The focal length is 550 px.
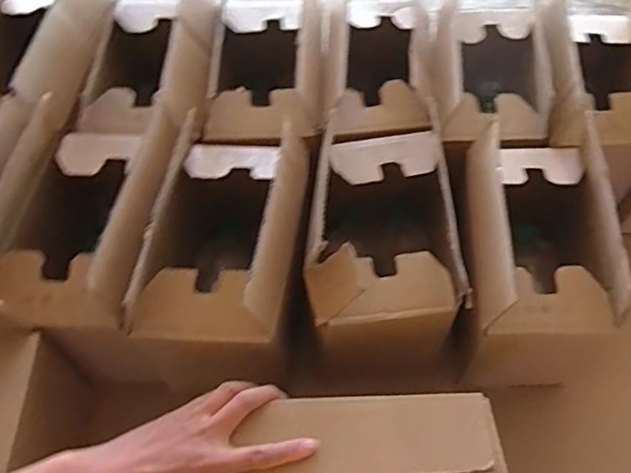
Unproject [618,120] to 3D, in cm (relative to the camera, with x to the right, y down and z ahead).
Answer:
(35.6, -13.7, 60.9)

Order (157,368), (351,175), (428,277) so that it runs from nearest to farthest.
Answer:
(428,277)
(351,175)
(157,368)

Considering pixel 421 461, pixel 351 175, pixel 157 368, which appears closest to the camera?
pixel 421 461

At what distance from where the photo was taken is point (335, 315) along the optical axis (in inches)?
19.85

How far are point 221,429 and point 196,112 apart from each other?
31.5cm

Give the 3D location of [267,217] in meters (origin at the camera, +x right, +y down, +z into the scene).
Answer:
(-0.041, -0.017, 0.509)

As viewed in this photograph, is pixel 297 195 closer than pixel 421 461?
No

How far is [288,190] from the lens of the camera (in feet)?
1.828

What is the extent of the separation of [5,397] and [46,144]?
0.889 ft

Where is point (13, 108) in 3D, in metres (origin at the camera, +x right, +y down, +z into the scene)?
(-0.285, -0.123, 0.572)

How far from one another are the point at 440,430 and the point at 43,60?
546 mm

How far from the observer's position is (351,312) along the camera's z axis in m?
0.522

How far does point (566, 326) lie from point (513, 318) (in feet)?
0.164

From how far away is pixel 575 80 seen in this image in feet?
1.904

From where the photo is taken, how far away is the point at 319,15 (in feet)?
2.088

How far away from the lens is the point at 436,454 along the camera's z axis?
439mm

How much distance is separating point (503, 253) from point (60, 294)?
1.324 feet

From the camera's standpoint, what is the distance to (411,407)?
0.463 m

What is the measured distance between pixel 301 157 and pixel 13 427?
13.93 inches

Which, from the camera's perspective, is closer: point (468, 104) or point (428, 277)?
point (428, 277)

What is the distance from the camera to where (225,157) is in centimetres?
61.7

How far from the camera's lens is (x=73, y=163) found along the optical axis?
1.990 ft

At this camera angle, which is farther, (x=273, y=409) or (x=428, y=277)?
(x=428, y=277)
